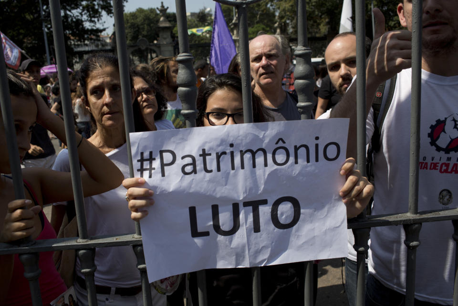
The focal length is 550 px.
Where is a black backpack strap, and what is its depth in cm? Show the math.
Location: (379, 119)
Edge pixels: (369, 180), (395, 74)
Span in pixels = sqrt((395 - 369)**2 + (180 - 74)**2) = 109 px
Actual span ~ 27.1 cm
Depth = focal length * actual span / span in pixels = 550 * 27.1 / 109 = 136.7 cm
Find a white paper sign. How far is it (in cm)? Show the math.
Location: (243, 195)
Edge pixels: (149, 209), (344, 180)
Span in pixels = sqrt((344 - 149)**2 + (209 - 180)**2) = 197 px
Actual span ~ 40.3 cm
Depth = focal length * actual span / span in pixels = 550 * 40.3 / 197 = 112.5 cm
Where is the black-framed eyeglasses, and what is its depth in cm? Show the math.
Location: (223, 117)
Edge pixels: (206, 117), (243, 117)
Span in pixels = 243 - 206 = 37 px
Actual span ~ 9.9 cm
Depth = focal length * actual span / span in pixels = 550 * 9.9 / 37 = 147.2 cm
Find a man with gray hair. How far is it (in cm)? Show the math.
Location: (272, 75)
Edge pixels: (263, 35), (282, 120)
Span in pixels = sqrt((282 - 263)**2 + (120 - 35)**2) = 87 px
Actual span ~ 37.5 cm
Depth = focal length * actual span / span in pixels = 550 * 37.5 / 87 = 237.1 cm
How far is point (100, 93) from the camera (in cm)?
172.3
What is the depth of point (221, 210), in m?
1.137
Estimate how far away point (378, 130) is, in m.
1.383
